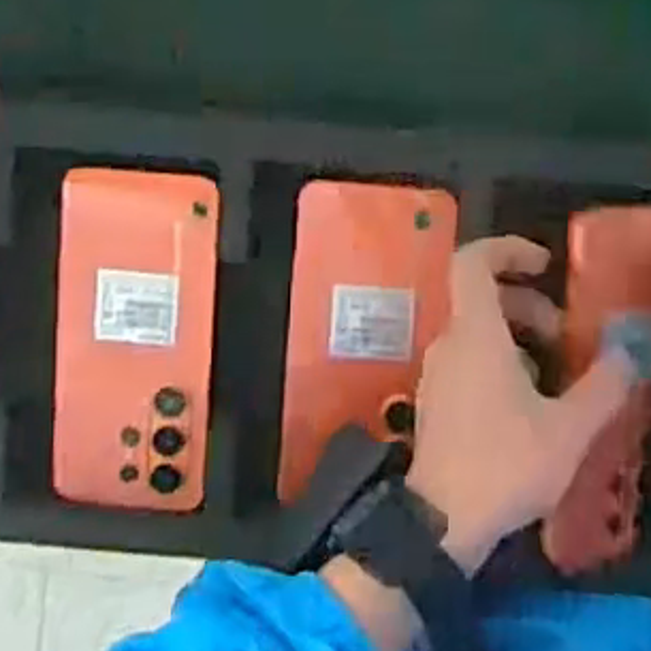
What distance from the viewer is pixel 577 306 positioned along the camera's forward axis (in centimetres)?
53.3

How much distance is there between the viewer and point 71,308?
60.0 cm

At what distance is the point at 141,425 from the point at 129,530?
54 millimetres

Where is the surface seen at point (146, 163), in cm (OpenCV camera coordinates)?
(-8.6, -7.8, 57.8)

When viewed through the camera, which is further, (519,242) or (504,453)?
(519,242)

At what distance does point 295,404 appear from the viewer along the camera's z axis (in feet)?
1.960

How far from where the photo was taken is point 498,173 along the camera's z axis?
562 millimetres

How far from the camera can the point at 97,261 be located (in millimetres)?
596

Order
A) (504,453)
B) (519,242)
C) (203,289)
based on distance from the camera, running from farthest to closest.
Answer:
(203,289) → (519,242) → (504,453)

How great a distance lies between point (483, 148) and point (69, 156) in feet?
0.652

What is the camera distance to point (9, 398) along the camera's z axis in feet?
2.013

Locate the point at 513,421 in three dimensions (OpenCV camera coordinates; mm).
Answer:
(77, 39, 492)

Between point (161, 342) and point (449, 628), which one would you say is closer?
point (449, 628)

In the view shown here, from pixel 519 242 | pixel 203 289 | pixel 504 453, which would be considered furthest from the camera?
pixel 203 289

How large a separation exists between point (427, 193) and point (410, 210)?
0.012m

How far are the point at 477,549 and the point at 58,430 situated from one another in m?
0.241

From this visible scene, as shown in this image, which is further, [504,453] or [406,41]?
[406,41]

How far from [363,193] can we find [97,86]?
136mm

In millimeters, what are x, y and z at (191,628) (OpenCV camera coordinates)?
(-49, 111, 453)

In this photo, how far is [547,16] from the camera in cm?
53.8

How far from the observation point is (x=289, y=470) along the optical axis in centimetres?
60.1

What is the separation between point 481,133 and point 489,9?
0.058 meters

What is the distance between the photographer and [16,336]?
605 millimetres
